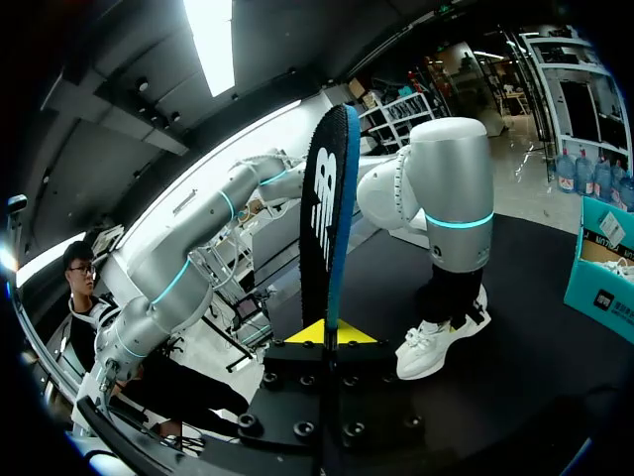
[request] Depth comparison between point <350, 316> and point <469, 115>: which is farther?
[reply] point <469, 115>
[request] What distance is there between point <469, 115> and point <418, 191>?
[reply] 557.2 cm
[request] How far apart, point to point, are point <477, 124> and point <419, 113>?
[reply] 359.1 cm
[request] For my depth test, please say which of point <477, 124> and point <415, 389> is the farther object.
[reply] point <415, 389>
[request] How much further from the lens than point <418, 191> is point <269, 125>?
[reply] 388.1 cm
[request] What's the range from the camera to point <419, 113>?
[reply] 278.0 cm
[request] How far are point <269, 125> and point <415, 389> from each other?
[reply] 511.3 cm
